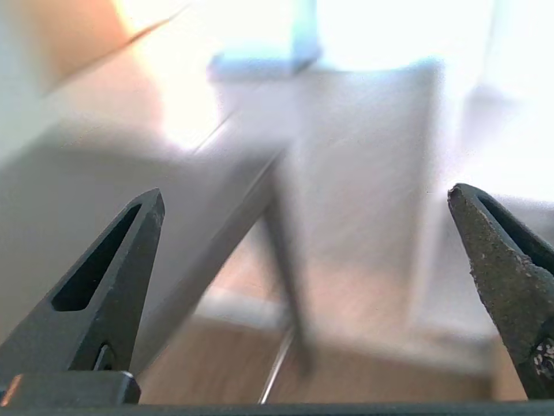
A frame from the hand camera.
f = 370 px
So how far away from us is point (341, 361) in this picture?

Point (341, 361) sits about 32.2 inches away.

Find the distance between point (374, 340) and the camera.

About 33.2 inches from the camera.

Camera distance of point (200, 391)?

The camera is 31.7 inches from point (200, 391).

